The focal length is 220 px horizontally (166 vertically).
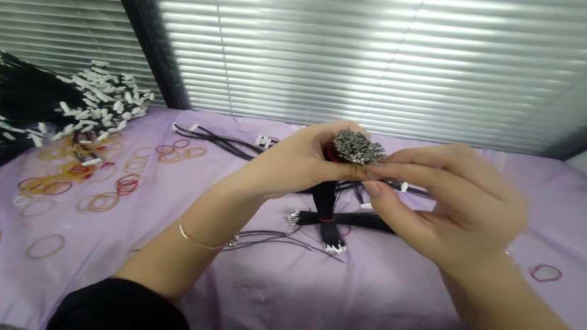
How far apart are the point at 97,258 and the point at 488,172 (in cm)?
44.1

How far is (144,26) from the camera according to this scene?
0.45 m

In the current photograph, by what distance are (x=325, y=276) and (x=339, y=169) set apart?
24.5 cm

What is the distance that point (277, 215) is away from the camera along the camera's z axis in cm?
37.8

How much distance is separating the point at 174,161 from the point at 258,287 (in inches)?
13.85

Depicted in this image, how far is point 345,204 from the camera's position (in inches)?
16.33

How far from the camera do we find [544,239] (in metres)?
0.40

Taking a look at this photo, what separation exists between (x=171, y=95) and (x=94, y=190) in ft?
1.26

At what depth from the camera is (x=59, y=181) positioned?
1.251 feet

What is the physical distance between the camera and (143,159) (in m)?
0.45

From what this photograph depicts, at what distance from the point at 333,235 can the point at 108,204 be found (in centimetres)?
38.3

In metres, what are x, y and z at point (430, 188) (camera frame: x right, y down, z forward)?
(0.078, 0.018, 0.133)

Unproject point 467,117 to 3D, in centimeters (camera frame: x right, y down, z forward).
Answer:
(42.4, -15.3, 57.6)

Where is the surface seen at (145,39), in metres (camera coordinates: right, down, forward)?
(-0.325, -0.365, 0.463)

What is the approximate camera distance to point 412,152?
14.8 centimetres

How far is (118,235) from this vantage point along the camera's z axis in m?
0.31

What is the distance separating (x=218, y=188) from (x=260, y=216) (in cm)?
21.7

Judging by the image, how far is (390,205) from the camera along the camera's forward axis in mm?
143
